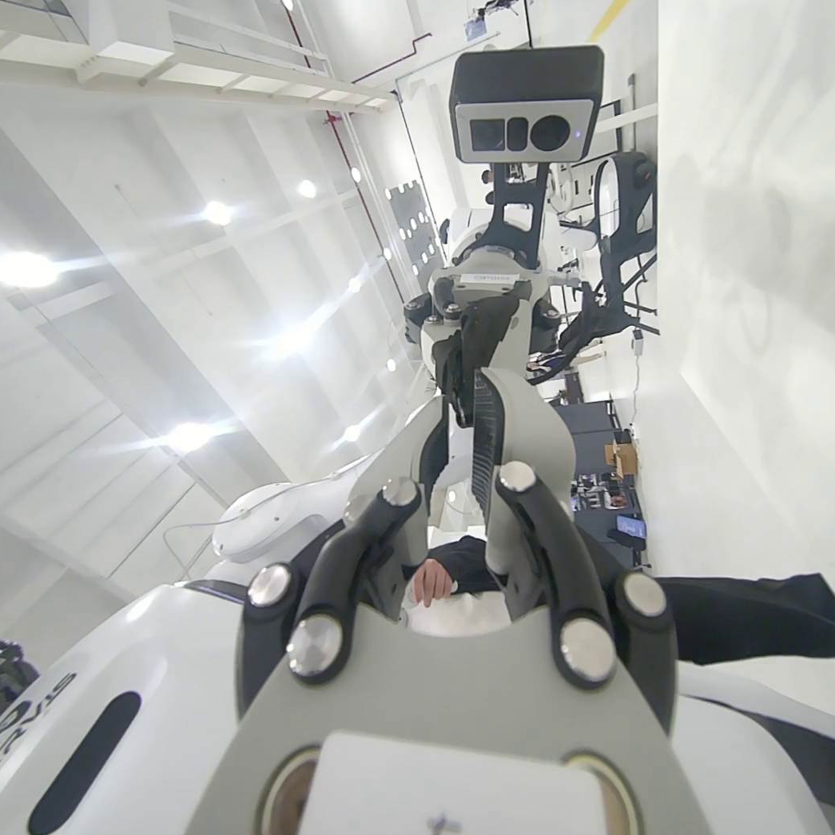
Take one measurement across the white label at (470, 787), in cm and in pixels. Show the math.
Physical size ≈ 3.7 cm
Opposite edges: (312, 787), (598, 787)
Apparent size = 598 - 312 = 286 px
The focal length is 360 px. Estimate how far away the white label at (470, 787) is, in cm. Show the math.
Distance from the camera = focal length * physical size / apparent size = 360 * 3.7 / 286 = 4.7 cm
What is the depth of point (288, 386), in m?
4.749
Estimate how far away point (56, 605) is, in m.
3.243
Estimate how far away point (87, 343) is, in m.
3.275
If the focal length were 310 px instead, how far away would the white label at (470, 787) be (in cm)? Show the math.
Distance from the camera = focal length * physical size / apparent size = 310 * 3.7 / 286 = 4.0 cm
